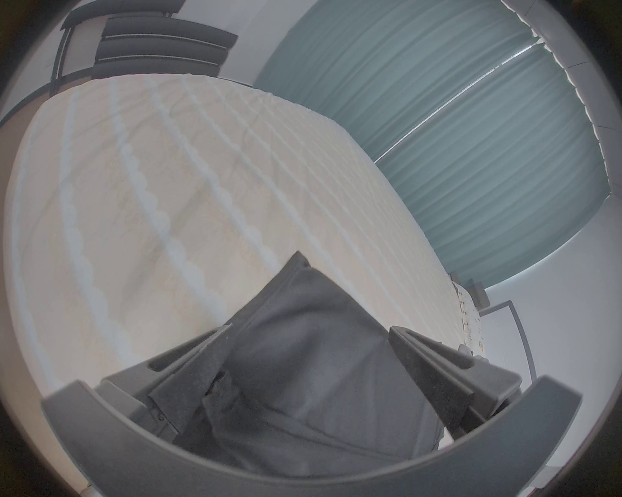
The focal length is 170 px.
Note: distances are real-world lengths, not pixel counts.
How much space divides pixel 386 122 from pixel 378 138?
0.159m

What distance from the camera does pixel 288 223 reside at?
0.228m

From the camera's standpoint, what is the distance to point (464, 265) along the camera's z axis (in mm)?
1307

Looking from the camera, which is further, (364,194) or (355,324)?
(364,194)

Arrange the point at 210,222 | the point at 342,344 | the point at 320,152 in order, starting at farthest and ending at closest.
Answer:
1. the point at 320,152
2. the point at 342,344
3. the point at 210,222

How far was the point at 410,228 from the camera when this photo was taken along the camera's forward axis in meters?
0.805

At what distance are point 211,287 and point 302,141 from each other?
430 mm

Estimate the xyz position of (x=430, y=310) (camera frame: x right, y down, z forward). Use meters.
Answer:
(0.392, 0.205, 0.462)

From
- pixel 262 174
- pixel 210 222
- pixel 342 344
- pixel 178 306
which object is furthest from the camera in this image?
pixel 262 174

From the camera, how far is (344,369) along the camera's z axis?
16.4 centimetres

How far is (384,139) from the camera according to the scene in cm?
119.5

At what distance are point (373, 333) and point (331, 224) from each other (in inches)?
7.55

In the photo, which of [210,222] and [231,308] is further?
[210,222]

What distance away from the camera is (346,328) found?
19.5 cm

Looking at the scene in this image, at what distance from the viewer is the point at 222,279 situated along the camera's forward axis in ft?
0.463

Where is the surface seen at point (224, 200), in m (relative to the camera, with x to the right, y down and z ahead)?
(-0.099, -0.055, 0.177)

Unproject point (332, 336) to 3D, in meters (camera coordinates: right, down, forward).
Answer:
(0.025, 0.100, 0.177)

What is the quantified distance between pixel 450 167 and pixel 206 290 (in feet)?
5.533

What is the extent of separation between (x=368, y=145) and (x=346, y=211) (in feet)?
4.261

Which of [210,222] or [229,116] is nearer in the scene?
[210,222]

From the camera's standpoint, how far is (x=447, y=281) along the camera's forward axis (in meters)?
0.979

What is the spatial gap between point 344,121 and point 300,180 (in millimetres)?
1438

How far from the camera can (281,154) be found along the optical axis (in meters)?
0.306
